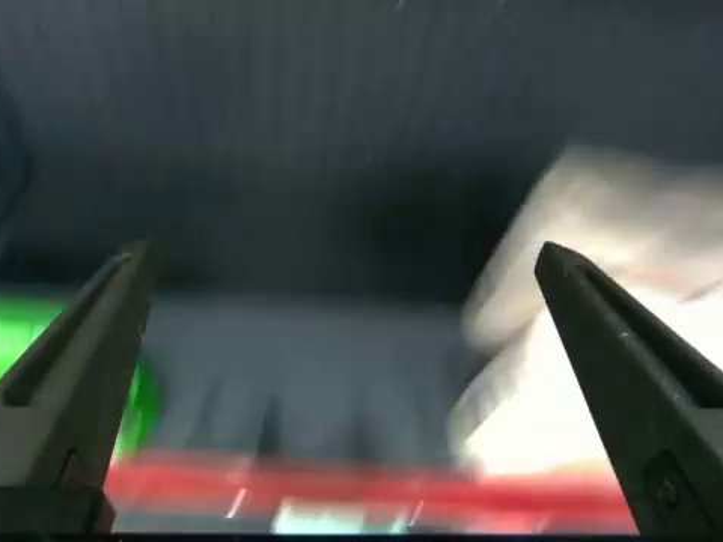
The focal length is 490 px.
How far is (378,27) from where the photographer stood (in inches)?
16.20

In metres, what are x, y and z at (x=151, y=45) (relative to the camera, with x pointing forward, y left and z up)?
(0.423, 0.186, 0.199)

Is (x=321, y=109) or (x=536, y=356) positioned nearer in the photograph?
(x=536, y=356)

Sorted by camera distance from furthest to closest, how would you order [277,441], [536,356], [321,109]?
[321,109] > [277,441] > [536,356]

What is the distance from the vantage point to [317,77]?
17.53 inches

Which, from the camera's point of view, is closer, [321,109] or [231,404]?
[231,404]

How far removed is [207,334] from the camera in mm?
392

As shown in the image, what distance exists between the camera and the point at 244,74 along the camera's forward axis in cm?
44.2

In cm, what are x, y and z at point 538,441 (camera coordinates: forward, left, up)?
(32.2, -11.0, -10.8)

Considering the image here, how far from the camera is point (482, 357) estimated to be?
0.420 m

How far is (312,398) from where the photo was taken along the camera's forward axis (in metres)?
0.378

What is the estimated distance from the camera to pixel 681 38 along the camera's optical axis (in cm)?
41.1

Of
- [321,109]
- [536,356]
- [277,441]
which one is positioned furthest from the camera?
[321,109]

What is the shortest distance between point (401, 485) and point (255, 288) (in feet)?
0.642

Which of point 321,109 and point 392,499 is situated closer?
point 392,499

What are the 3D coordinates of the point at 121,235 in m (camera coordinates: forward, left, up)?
(0.434, 0.220, 0.032)

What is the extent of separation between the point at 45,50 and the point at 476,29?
377mm

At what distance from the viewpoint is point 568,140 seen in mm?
487

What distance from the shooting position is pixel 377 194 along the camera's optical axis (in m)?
0.509

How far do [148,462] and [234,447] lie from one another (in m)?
0.060

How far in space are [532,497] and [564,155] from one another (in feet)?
1.023

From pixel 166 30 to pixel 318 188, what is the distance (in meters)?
0.195

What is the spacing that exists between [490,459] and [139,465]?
0.245 metres
